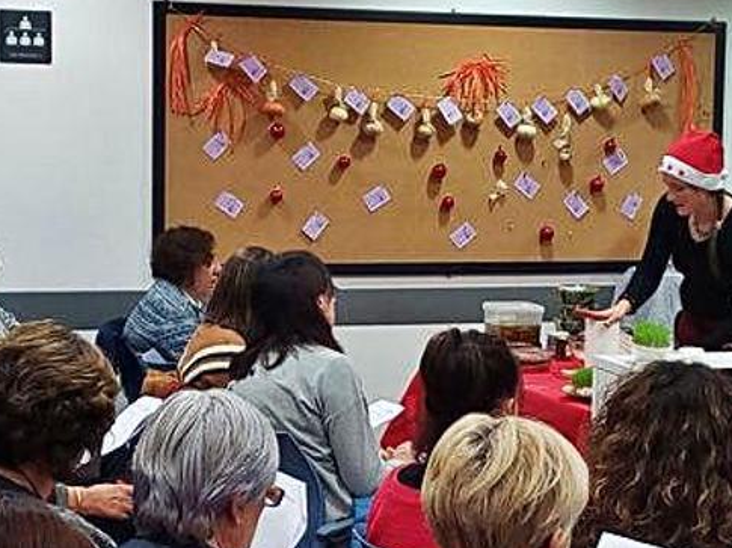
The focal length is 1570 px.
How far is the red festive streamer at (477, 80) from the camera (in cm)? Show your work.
Opposite edges: (439, 80), (506, 80)
Physical span ≈ 25.8 cm
Span in pixels = 506 - 439 = 67 px
Distance from the camera = focal length · physical span / span in pixels = 1570 · 25.8 / 67 = 604.6 cm
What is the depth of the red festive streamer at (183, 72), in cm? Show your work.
Opposite edges: (187, 16), (177, 114)
Physical span ≈ 36.2 cm
Span in pixels = √((187 - 177)² + (114 - 16)²) = 99 px
Distance from the camera = focal length · physical span / span in pixels = 1570 · 36.2 / 99 = 574.1 cm
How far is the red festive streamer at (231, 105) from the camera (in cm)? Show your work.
Opposite edges: (243, 77), (211, 131)
Physical span ≈ 23.2 cm
Span in pixels = √((243 - 211)² + (131 - 77)²) = 63 px
Distance from the camera = focal length · physical span / span in pixels = 1570 · 23.2 / 63 = 578.2 cm
